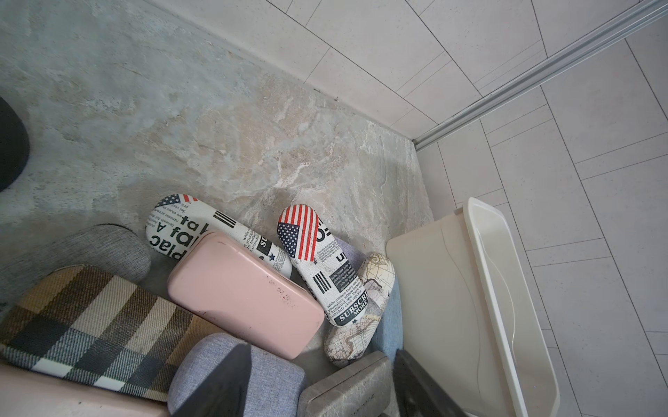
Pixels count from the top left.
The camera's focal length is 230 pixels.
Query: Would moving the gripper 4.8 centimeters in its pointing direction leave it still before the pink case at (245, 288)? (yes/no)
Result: yes
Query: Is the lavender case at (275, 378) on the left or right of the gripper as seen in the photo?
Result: left
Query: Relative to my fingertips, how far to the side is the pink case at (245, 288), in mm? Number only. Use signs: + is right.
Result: -77
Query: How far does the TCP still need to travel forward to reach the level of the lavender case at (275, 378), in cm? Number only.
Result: 7
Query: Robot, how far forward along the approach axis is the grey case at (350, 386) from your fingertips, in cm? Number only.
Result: 9
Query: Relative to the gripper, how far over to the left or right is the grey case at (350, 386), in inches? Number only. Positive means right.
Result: 1
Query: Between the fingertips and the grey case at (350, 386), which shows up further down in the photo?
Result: the grey case at (350, 386)
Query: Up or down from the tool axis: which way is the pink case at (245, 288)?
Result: down
